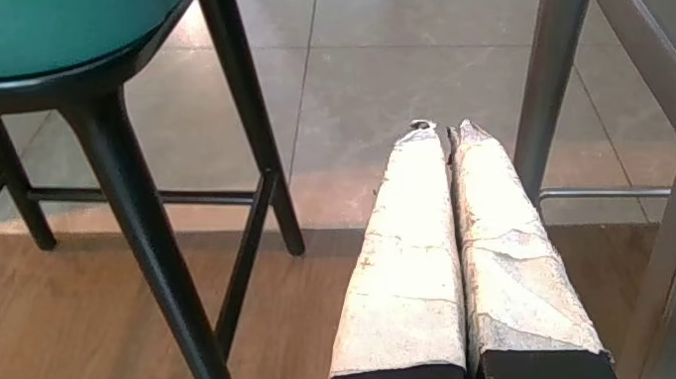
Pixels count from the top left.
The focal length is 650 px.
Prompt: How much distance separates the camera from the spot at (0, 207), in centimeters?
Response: Roughly 113.1 centimeters

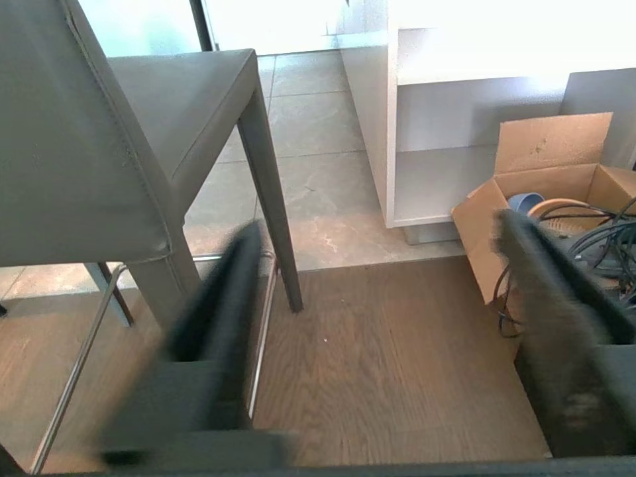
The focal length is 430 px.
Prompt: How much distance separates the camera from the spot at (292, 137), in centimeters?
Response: Roughly 160.7 centimeters

